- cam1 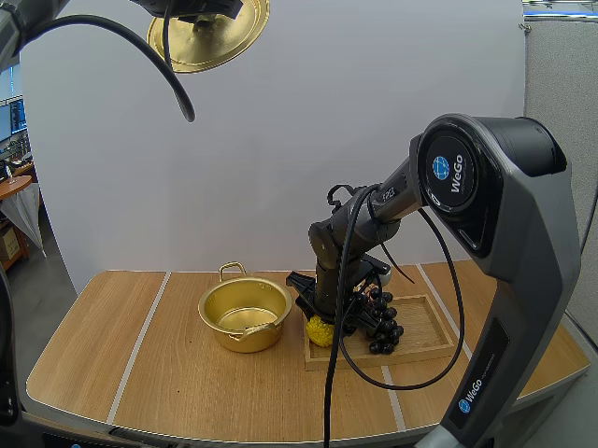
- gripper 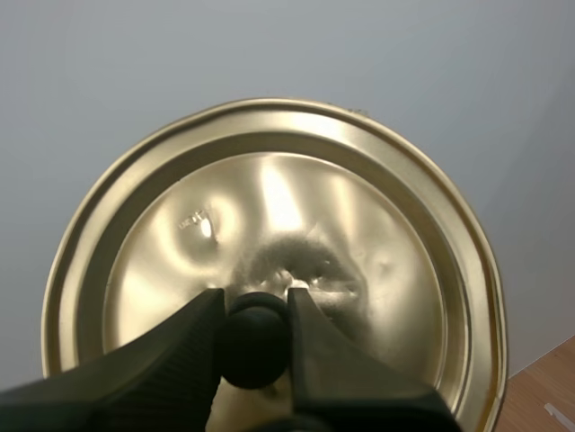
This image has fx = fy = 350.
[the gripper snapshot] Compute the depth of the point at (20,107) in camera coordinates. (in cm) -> ~26.6 cm
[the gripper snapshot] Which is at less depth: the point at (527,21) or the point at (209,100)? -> the point at (209,100)
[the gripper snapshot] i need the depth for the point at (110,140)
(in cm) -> ~28.9 cm
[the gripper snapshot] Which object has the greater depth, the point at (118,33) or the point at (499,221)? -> the point at (499,221)
